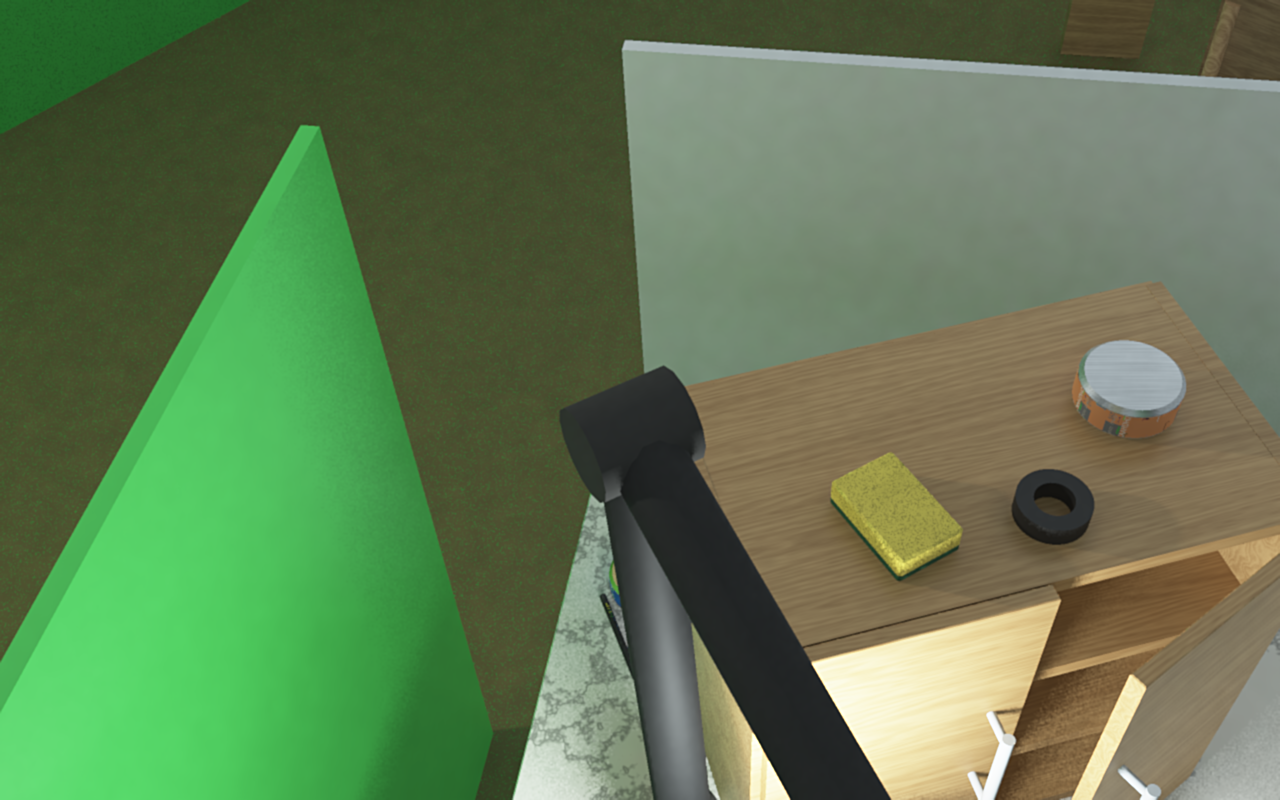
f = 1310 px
range to the pen near column 616, row 630 ... 4.9 feet
dist the can near column 1128, row 389 to the pen near column 616, row 630 ... 2.1 feet
farther-by the point at column 594, row 523 vs the can near column 1128, row 389 ... 1.7 feet
the point at column 616, row 636 ↔ the sponge near column 895, row 516 distance ... 1.8 feet
Distance (the point at column 959, row 789, the point at column 1035, row 768) ... 0.6 feet
measured distance the point at column 1271, row 652 to the point at column 779, row 796 ... 2.2 feet
